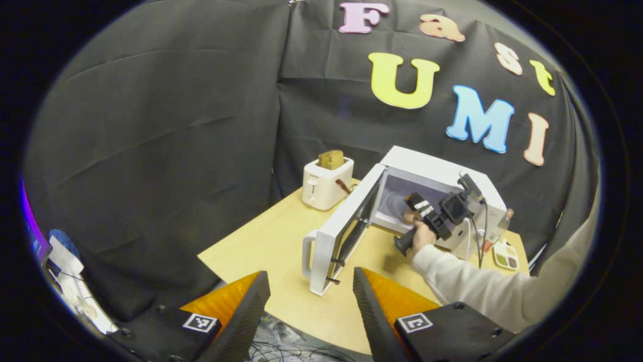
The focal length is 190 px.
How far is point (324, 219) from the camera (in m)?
0.70
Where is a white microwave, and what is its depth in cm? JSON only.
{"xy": [439, 175], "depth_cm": 51.7}
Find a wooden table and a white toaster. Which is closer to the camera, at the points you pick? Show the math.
Wooden table: at (281, 257), depth: about 52.1 cm
White toaster: at (326, 182), depth: about 67.3 cm
Compare the depths: 52.1 < 67.3
Answer: wooden table
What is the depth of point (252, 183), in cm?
102.4
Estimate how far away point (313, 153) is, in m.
1.09
